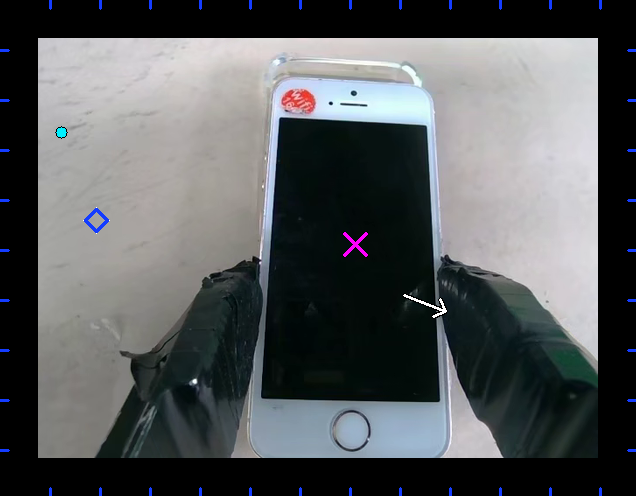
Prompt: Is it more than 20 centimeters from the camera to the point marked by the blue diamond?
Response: no

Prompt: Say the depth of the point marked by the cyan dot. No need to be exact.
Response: 11 centimeters

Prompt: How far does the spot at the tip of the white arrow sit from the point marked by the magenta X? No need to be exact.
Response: 3 centimeters

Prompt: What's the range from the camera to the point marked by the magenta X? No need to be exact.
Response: 10 centimeters

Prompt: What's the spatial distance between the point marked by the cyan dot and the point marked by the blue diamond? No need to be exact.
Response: 3 centimeters

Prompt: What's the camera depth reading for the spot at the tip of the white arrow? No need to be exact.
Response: 9 centimeters

